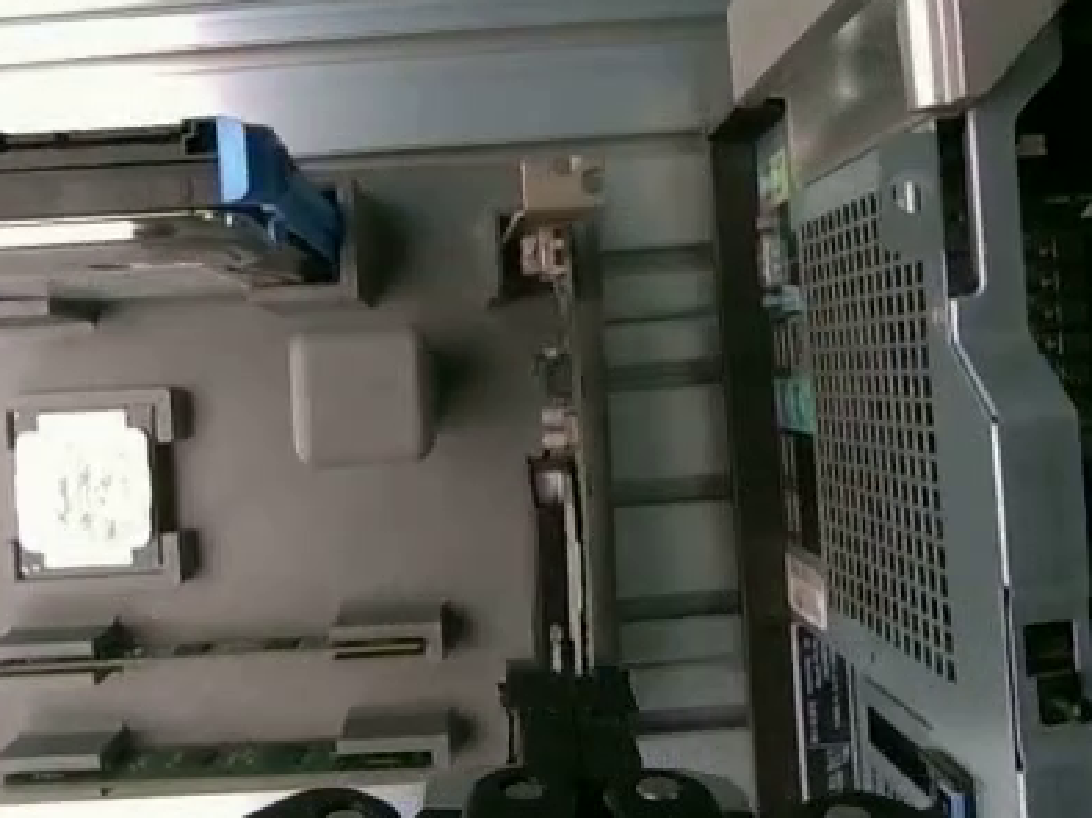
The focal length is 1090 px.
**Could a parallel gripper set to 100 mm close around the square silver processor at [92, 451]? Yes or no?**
yes

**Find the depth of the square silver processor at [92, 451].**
349 mm

